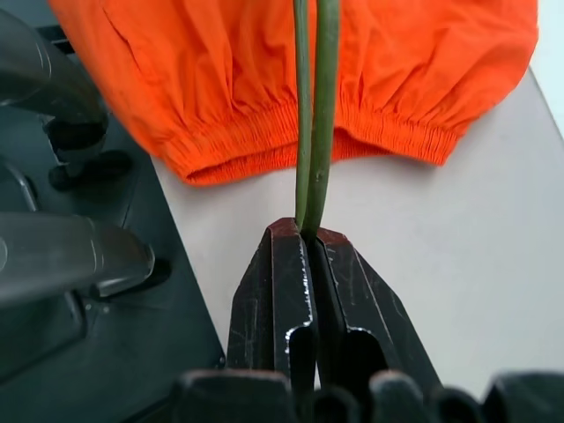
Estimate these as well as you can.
I'd like the distance from the camera to pixel <463, 226>. Around 232 millimetres.
I'd like the distance from the camera to pixel <93, 14>. Around 181 millimetres.
I'd like the distance from the camera to pixel <454, 193>. Around 232 millimetres.
I'd like the distance from the camera to pixel <196, 168>. Around 184 millimetres.
